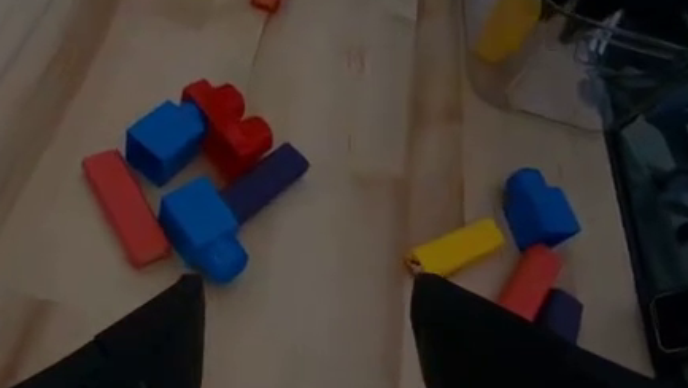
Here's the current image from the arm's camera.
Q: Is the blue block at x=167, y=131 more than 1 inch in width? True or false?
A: true
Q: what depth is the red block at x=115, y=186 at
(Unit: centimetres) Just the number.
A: 31.3
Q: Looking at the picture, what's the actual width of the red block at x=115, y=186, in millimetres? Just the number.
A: 24
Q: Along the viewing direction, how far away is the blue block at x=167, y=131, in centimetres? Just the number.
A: 32.1
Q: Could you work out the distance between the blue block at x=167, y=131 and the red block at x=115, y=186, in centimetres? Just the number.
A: 4.7
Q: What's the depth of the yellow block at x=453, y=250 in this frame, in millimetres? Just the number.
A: 356
